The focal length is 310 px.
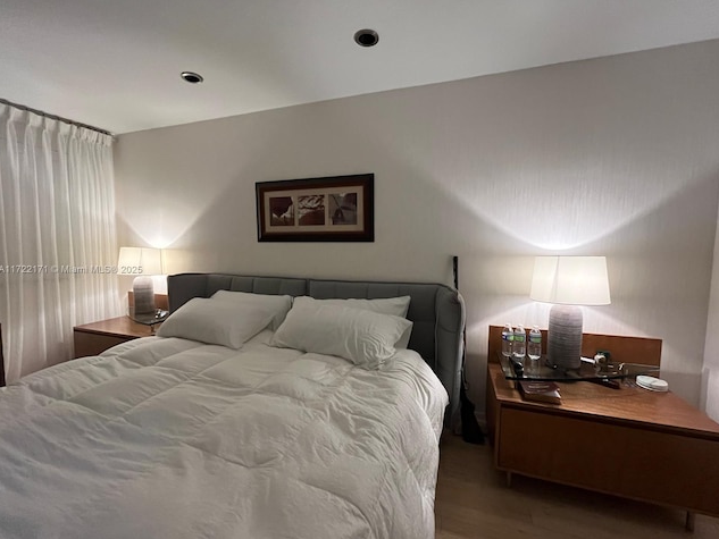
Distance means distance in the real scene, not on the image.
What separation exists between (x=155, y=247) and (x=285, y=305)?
5.67 feet

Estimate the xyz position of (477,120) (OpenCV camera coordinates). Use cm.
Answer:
(77, -98, 205)

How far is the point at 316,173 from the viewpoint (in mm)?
2447

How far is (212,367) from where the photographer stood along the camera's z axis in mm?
1550

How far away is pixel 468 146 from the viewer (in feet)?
6.80

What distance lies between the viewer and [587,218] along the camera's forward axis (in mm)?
1869

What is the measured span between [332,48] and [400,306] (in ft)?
5.24

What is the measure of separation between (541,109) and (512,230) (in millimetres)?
753

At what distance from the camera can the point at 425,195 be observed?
7.18 feet

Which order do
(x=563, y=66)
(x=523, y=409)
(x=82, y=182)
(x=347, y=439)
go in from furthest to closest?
(x=82, y=182)
(x=563, y=66)
(x=523, y=409)
(x=347, y=439)

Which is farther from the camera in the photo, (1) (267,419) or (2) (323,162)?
(2) (323,162)

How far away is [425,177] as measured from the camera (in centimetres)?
218

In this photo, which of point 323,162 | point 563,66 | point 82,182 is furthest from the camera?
point 82,182

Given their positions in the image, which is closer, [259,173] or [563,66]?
[563,66]

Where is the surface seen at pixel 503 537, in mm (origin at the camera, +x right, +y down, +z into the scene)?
(634, 1179, 1367)

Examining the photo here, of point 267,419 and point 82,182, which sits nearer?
point 267,419

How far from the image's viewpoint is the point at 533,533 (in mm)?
1384

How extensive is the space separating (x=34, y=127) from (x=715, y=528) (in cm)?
498

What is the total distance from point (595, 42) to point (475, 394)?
2.22 metres

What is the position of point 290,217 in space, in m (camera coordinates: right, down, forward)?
(-0.57, -0.42, 2.54)

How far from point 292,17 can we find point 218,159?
1508mm

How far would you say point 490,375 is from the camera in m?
1.92

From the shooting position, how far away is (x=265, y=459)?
892mm
